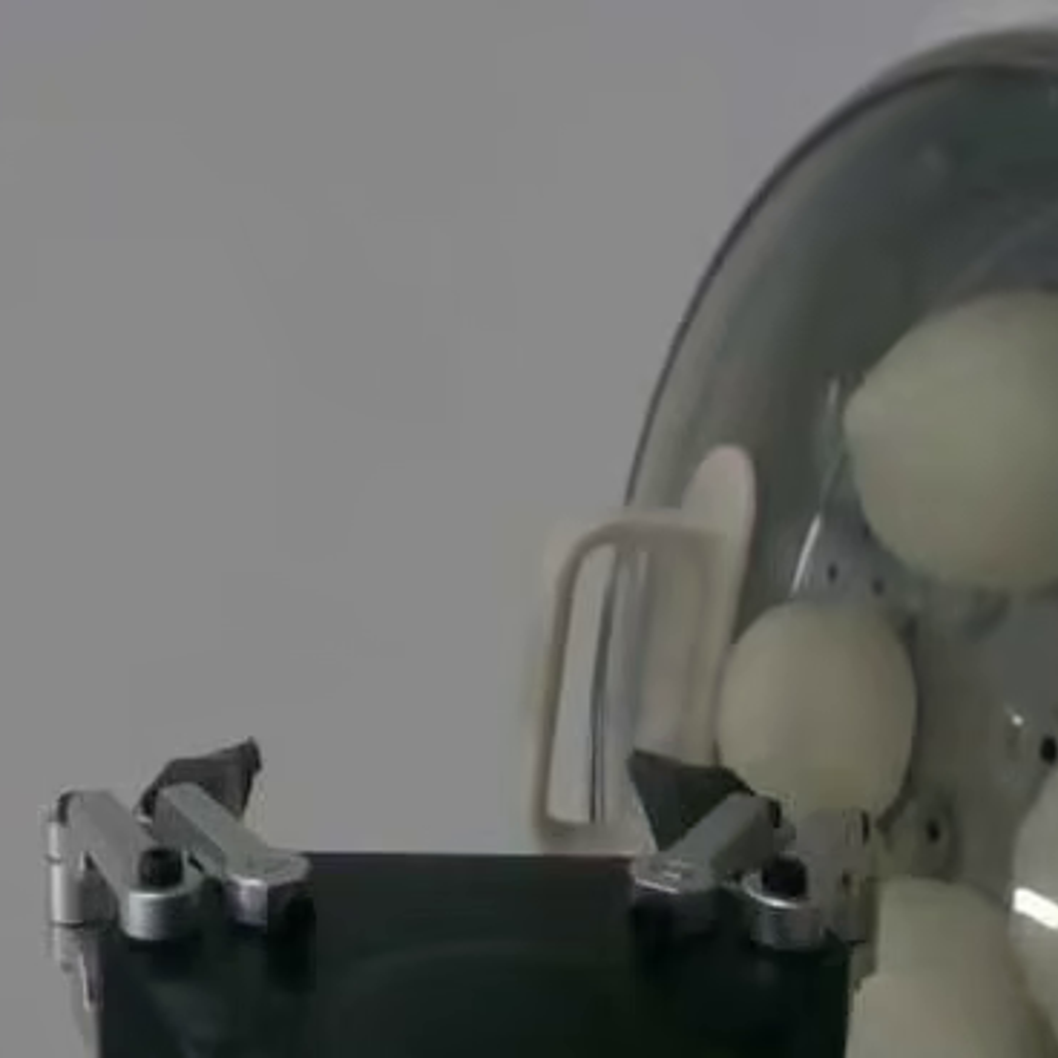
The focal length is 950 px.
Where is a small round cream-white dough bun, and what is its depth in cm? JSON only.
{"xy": [996, 426], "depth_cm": 23.3}
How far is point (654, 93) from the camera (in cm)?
51.4
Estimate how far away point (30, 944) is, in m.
0.559
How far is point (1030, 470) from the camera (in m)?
0.229
